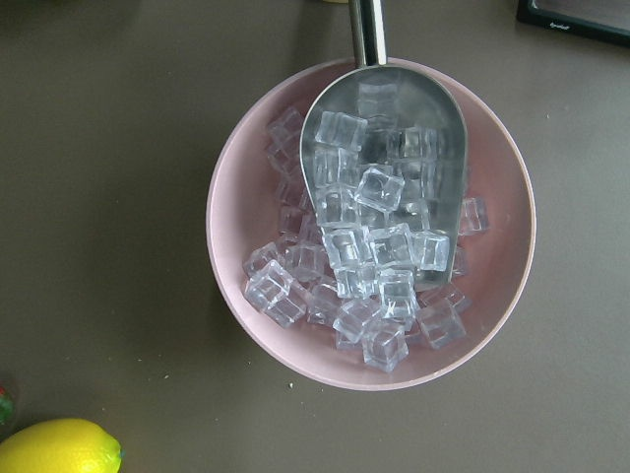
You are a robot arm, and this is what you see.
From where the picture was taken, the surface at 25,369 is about 35 cm away.
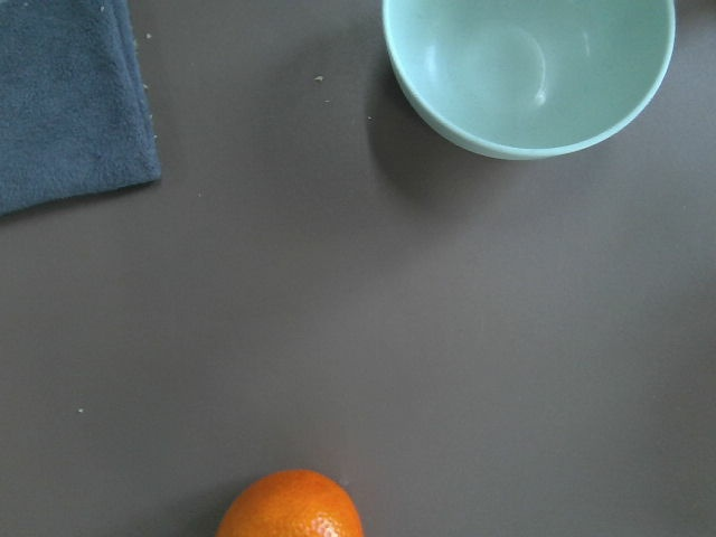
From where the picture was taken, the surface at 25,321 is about 27 cm away.
